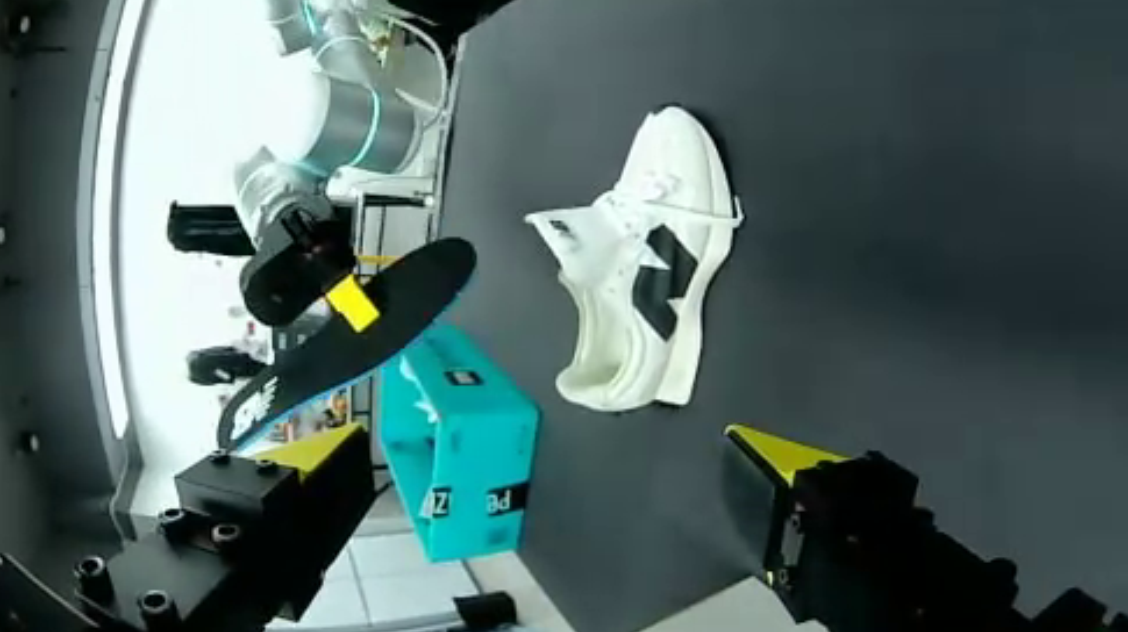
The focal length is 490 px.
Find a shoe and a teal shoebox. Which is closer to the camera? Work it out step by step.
Shoe: at (638, 254), depth ≈ 41.2 cm
Teal shoebox: at (457, 428), depth ≈ 63.2 cm
Comparison: 41.2 < 63.2
Answer: shoe
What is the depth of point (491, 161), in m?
0.917
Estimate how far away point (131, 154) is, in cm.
241.3
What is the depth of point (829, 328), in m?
0.328
